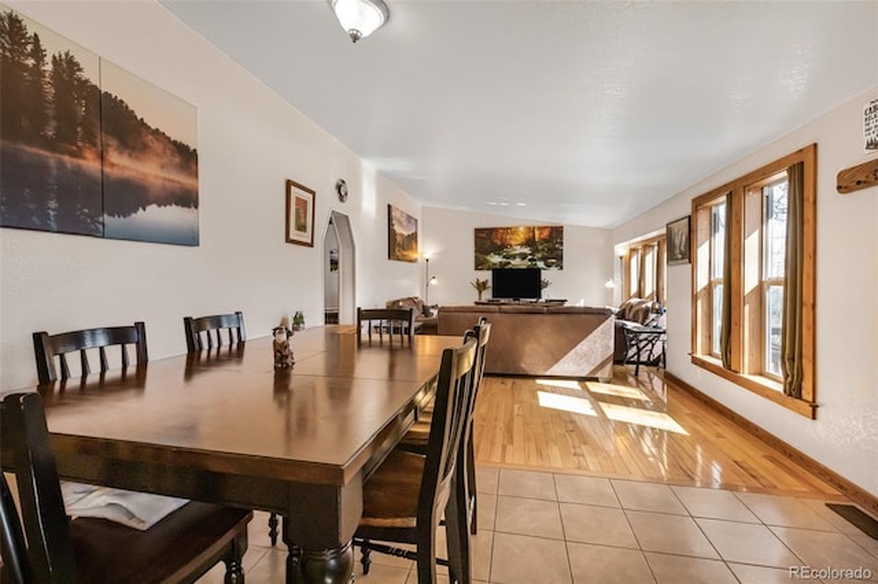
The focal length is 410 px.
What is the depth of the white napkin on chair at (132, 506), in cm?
109.6
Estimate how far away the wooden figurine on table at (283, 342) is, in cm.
158.0
